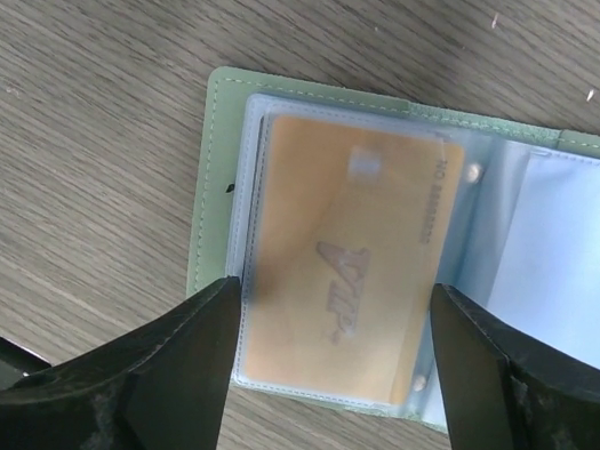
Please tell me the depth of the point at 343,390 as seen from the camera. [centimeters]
~16.4 centimeters.
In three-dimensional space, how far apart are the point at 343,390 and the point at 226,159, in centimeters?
~8.5 centimeters.
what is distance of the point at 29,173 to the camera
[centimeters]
~16.7 centimeters.
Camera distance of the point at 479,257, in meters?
~0.144 meters.
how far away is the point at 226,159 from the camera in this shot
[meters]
~0.155 meters.
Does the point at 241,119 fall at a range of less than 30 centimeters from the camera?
Yes.
